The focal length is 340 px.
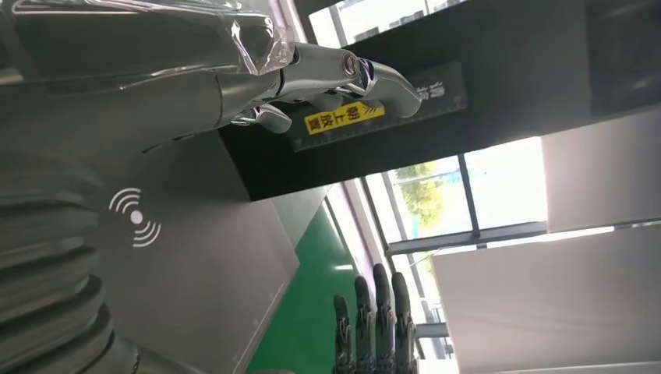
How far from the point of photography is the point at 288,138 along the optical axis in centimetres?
38.3

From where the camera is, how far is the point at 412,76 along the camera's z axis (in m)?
0.313
